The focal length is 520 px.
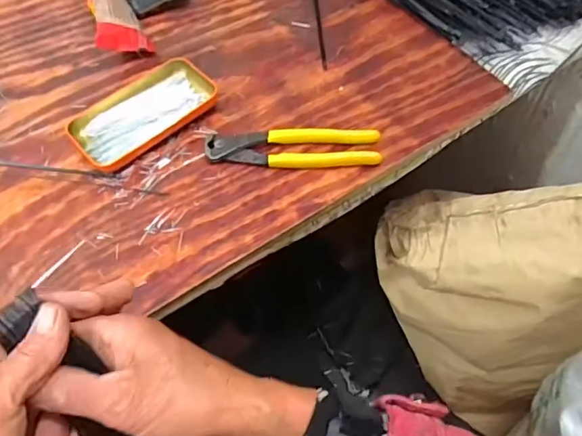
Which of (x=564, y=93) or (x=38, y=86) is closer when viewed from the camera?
(x=38, y=86)

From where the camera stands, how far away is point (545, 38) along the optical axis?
610 mm

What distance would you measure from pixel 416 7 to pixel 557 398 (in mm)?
526

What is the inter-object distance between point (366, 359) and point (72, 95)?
889mm

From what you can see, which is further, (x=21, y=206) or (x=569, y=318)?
(x=569, y=318)

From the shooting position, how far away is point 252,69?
1.905ft

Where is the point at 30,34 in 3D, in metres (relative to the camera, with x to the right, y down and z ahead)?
(-0.316, -0.222, 0.630)

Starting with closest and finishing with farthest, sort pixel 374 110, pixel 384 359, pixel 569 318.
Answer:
pixel 374 110 < pixel 569 318 < pixel 384 359

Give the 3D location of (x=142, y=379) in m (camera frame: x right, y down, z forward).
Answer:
(-0.082, 0.089, 0.286)

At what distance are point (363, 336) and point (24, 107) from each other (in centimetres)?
88.3

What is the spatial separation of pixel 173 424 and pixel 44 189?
310mm

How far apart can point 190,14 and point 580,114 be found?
57.6cm

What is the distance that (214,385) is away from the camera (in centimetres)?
29.1

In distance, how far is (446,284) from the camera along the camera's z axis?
27.53 inches

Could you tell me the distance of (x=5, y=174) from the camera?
0.509 metres

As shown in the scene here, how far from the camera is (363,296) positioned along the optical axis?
120.0cm

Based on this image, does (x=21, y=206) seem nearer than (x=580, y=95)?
Yes

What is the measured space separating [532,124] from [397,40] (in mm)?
373

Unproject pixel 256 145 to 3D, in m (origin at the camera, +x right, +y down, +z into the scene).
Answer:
(-0.034, -0.071, 0.513)

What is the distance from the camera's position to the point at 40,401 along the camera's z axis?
0.283 meters

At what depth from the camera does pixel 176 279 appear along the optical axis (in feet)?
1.447

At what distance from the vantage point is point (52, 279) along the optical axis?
0.440 m

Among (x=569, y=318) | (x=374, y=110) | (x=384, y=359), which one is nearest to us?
(x=374, y=110)
